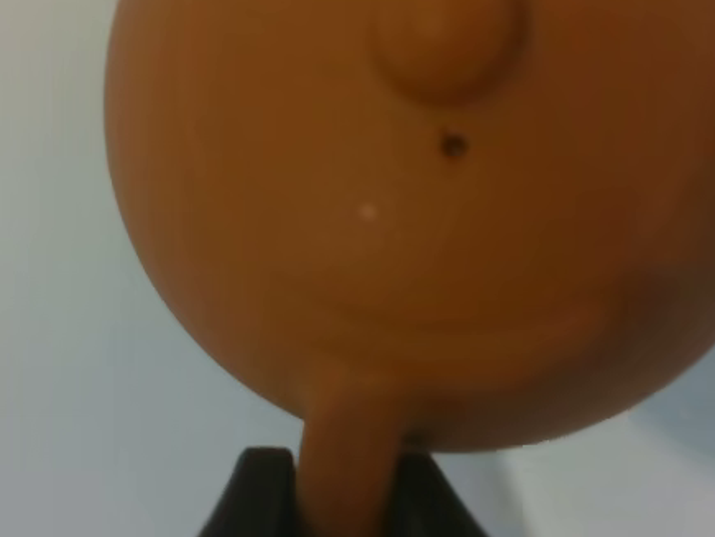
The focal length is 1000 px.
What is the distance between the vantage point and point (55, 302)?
27.6cm

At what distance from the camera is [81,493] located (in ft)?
0.947

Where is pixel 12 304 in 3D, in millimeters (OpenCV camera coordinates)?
(-95, 10, 274)

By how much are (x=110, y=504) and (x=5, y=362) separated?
0.170 ft

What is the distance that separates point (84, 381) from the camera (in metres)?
0.282

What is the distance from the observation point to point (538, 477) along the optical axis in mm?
299

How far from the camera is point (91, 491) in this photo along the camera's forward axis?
0.289m

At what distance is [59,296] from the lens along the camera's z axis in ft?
0.904

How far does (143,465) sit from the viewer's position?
0.289 meters

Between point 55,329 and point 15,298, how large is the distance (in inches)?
0.54

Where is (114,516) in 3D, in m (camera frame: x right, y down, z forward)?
(-0.070, 0.072, 0.291)

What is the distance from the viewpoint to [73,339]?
10.97 inches

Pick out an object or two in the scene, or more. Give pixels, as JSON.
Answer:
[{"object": "teapot", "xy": [446, 138]}]
